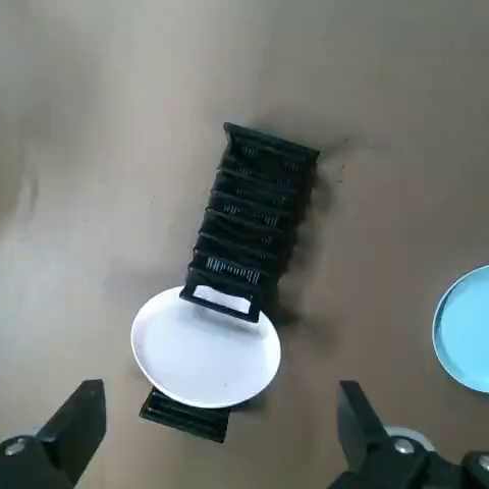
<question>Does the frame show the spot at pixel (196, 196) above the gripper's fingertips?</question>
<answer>yes</answer>
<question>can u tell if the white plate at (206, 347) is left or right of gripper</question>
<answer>left</answer>
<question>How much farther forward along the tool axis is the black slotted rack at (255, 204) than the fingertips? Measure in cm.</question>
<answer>36.9 cm</answer>
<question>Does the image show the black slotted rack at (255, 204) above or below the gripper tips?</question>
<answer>above</answer>
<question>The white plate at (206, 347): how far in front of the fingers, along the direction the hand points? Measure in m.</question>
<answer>0.332 m</answer>
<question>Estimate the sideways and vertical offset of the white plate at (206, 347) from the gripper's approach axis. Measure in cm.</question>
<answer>left: 4.3 cm, down: 11.3 cm</answer>
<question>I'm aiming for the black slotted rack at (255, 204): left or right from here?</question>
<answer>right</answer>
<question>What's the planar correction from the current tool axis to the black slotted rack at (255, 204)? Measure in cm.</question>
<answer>right: 1.9 cm, up: 6.7 cm</answer>
